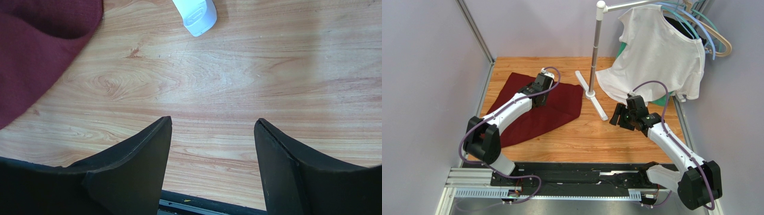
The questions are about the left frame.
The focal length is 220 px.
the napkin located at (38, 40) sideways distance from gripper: left 26.2cm
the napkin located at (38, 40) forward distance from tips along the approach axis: 19.0cm
